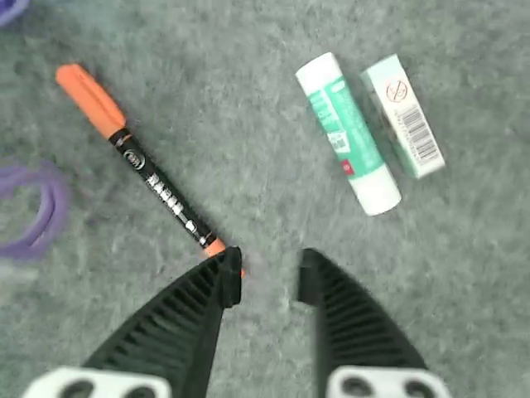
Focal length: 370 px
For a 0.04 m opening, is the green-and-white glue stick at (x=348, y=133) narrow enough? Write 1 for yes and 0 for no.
1
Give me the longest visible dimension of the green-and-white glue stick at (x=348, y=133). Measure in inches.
3.3 in
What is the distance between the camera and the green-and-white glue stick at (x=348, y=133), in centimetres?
18.2 cm
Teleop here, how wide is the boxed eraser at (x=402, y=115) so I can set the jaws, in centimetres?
1.6 cm
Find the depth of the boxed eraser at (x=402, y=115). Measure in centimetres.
18.1 cm
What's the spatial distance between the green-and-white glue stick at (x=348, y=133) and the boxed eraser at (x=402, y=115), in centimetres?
2.7 cm
